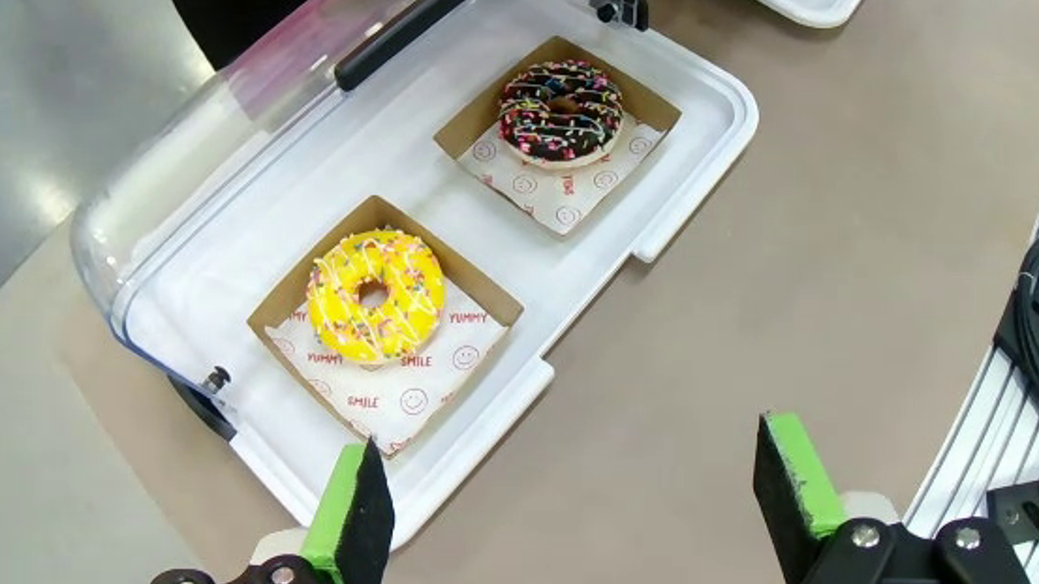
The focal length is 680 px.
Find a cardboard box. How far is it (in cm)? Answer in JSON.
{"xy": [558, 198], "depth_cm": 50.2}
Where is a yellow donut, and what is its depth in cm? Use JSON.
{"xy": [391, 261], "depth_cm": 44.3}
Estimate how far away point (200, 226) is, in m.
0.30
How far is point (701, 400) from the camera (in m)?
0.44
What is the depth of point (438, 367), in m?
0.44
